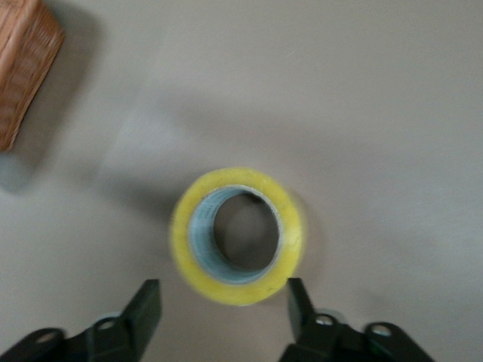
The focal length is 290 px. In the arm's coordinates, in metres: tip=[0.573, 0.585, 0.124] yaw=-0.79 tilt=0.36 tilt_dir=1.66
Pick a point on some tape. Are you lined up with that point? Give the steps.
Tape: pixel (181, 241)
Going straight down, the gripper lands at: (265, 258)
Offset right in the picture ≈ -0.055 m
Offset up in the picture ≈ 0.020 m
Picture right, in the arm's axes = (cos(yaw), sin(yaw)) = (cos(-0.79), sin(-0.79)) = (0.704, -0.710)
Picture up, in the arm's axes = (-sin(yaw), cos(yaw)) = (0.710, 0.704)
Move = offset right × picture right + offset up × picture up = -0.055 × (0.704, -0.710) + 0.020 × (0.710, 0.704) = (-0.025, 0.053) m
New position = tip + move = (0.573, 0.585) + (-0.025, 0.053) = (0.548, 0.638) m
Length of the move = √((-0.025)² + 0.053²) = 0.059 m
Lined up (within 0.02 m)? 0.059 ≥ 0.02, so no
